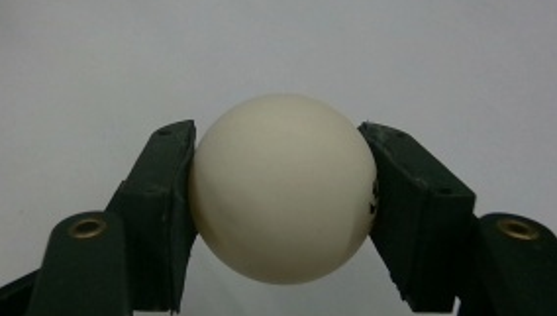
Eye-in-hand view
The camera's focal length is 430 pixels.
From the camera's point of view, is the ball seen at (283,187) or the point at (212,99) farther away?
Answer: The point at (212,99)
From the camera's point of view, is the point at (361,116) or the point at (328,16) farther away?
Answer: The point at (328,16)
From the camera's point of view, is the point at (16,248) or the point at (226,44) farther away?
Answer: The point at (226,44)
